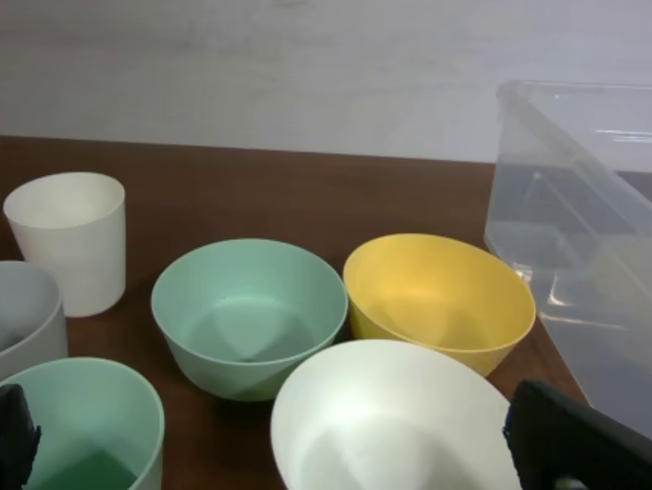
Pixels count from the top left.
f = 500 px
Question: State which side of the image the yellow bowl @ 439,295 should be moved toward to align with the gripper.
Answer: left

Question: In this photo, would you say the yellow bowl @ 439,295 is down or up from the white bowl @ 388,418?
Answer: up

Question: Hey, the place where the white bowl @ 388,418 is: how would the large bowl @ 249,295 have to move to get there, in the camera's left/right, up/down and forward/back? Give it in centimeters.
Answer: 8.3 to the right, 5.7 down, 9.4 back

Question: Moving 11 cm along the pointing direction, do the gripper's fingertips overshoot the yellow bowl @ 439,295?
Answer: nope

